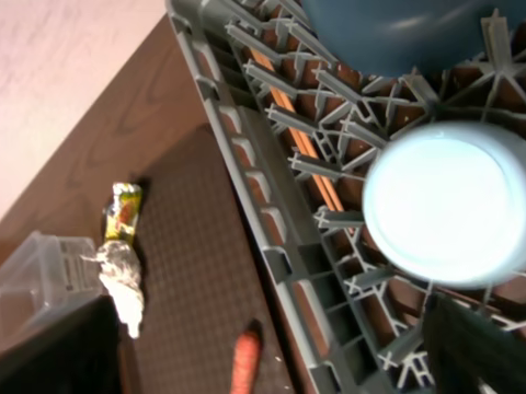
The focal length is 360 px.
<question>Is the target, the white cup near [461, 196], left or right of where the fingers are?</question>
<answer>right</answer>
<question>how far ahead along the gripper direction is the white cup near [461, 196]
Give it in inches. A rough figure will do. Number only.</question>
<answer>5</answer>
